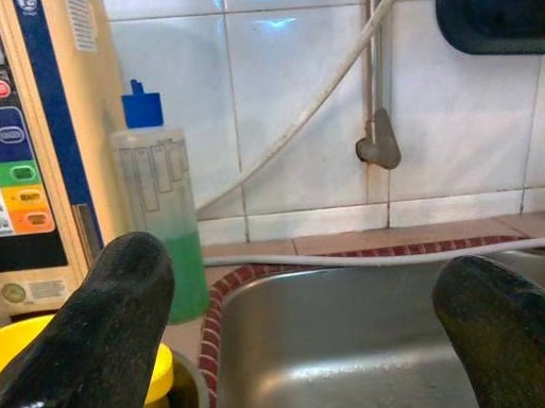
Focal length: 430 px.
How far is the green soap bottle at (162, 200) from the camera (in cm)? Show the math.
Physical size ≈ 5.4 cm
Edge pixels: (127, 205), (192, 196)
Apparent size = sqrt((192 - 127)^2 + (205 - 196)^2) = 66 px
Depth = focal length * physical size / apparent size = 430 * 5.4 / 66 = 35.2 cm
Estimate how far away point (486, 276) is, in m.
0.088
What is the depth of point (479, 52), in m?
0.511
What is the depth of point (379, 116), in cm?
46.3
